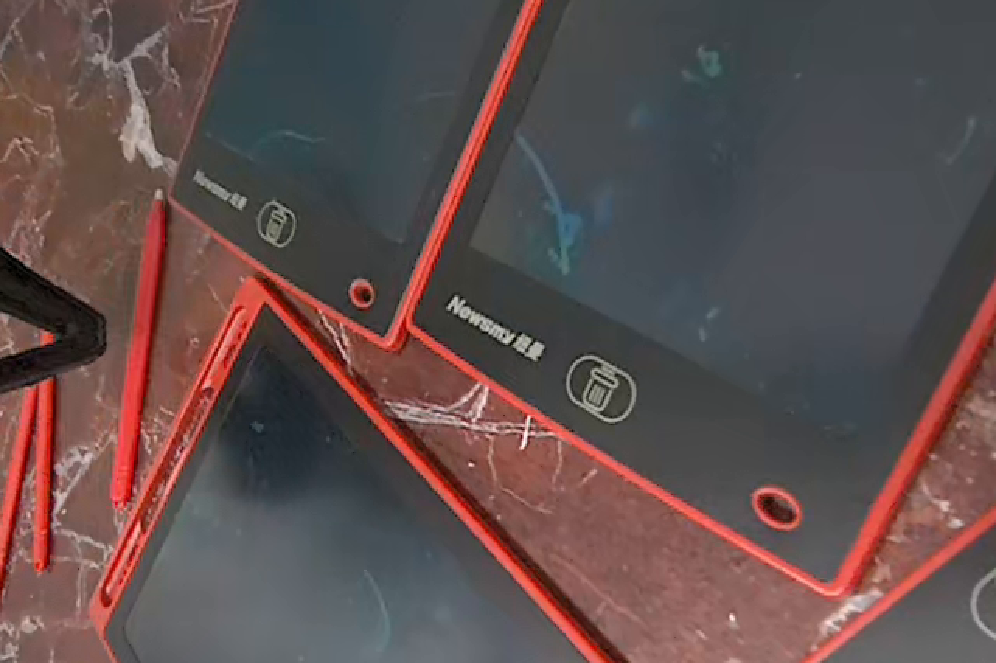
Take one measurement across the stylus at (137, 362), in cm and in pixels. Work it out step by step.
True span ≈ 11.6 cm
Edges: (119, 509), (159, 197)
Apparent span = √((159 − 119)² + (509 − 197)²) = 315 px
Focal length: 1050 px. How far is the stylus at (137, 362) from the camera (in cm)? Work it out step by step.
Depth = focal length × true span / apparent span = 1050 × 11.6 / 315 = 38.7 cm
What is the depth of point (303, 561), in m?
0.33
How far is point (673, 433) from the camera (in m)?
0.24
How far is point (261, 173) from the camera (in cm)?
36.5
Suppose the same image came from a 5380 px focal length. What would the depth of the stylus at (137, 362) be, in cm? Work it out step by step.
Depth = focal length × true span / apparent span = 5380 × 11.6 / 315 = 198.1 cm
